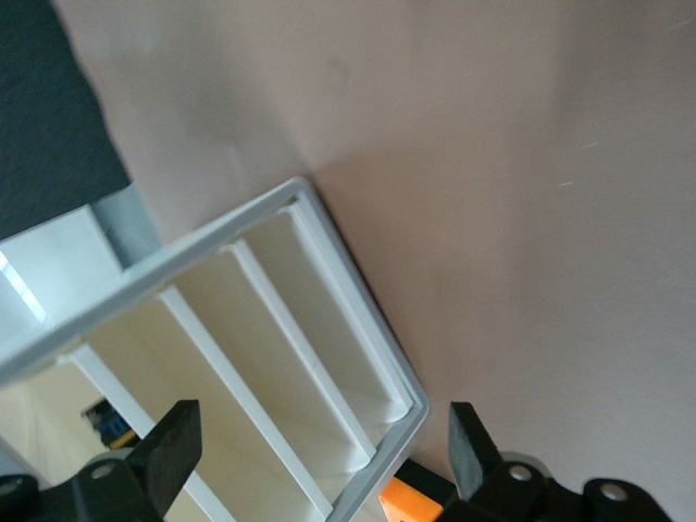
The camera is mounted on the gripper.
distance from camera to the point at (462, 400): 41.7 centimeters
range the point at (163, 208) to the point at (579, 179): 61.4 centimeters
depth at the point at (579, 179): 23.4 centimeters
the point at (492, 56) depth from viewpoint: 23.0 centimeters
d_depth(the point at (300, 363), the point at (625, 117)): 18.5 centimeters
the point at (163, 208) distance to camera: 67.2 centimeters
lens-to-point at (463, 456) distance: 13.0 centimeters
